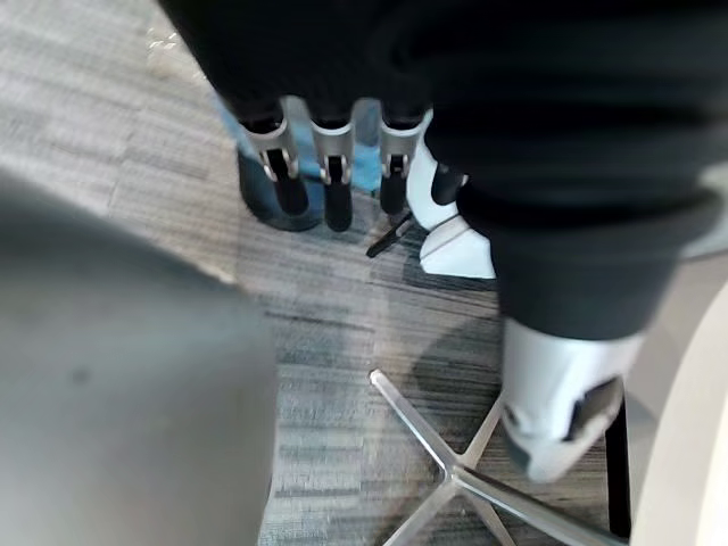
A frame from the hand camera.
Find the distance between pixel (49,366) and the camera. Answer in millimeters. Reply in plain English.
The distance from the camera to pixel (49,366) comes out to 78 millimetres.
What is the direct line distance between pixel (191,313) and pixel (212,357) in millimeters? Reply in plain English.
Pixel (212,357) lies at a distance from pixel (191,313) of about 17 millimetres.
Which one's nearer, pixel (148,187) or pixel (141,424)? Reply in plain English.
Depth-wise, of pixel (148,187) and pixel (141,424), the nearer is pixel (141,424).
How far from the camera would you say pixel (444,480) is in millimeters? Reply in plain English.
From the viewpoint of this photo, pixel (444,480) is 584 millimetres away.
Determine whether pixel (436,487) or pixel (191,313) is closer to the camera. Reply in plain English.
Of pixel (436,487) and pixel (191,313), the one in front from the camera's view is pixel (191,313).
